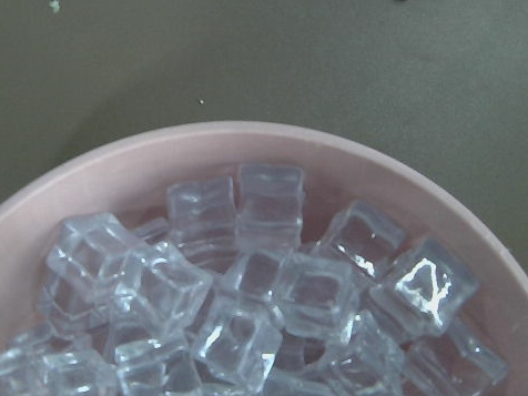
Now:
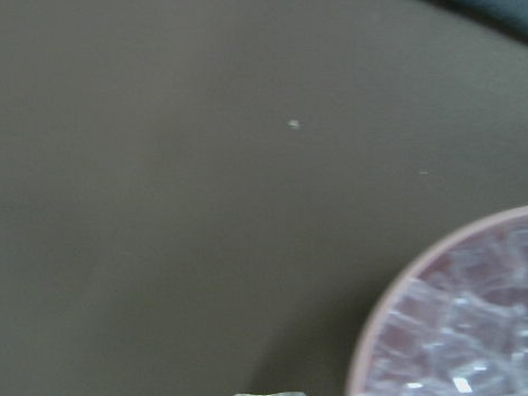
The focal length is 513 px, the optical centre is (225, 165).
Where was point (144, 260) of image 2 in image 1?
out of view
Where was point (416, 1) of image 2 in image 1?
out of view
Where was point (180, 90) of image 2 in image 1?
out of view
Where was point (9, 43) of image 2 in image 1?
out of view
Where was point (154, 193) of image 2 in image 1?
out of view
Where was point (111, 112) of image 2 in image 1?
out of view
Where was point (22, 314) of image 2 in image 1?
out of view
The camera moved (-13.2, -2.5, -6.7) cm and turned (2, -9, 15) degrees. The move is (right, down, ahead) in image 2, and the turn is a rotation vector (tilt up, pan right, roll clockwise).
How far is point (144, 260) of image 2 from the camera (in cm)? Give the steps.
Match in image 1: out of view, so can't triangulate
Depth ≈ 32.6 cm
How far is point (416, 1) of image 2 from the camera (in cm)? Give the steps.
Match in image 1: out of view, so can't triangulate
Depth ≈ 32.9 cm
